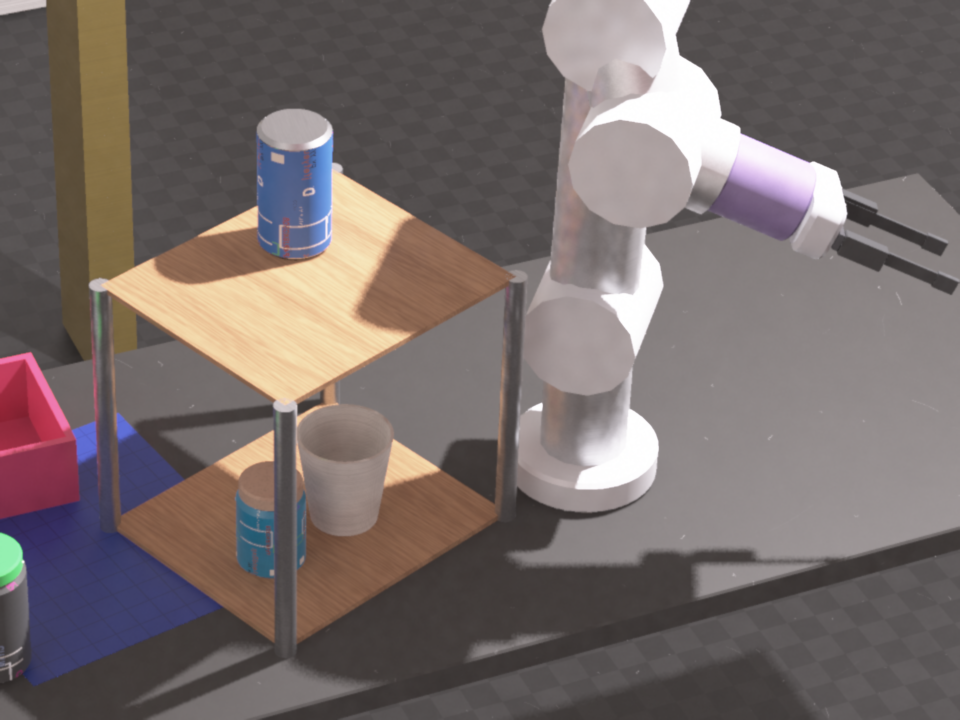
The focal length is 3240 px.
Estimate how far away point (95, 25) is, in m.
4.205
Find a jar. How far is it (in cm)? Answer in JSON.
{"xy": [262, 520], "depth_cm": 289.3}
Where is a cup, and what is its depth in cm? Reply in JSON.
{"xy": [344, 466], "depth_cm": 292.7}
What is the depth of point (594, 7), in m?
2.734
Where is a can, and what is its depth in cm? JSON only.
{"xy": [294, 184], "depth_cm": 282.9}
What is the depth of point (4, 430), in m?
3.107
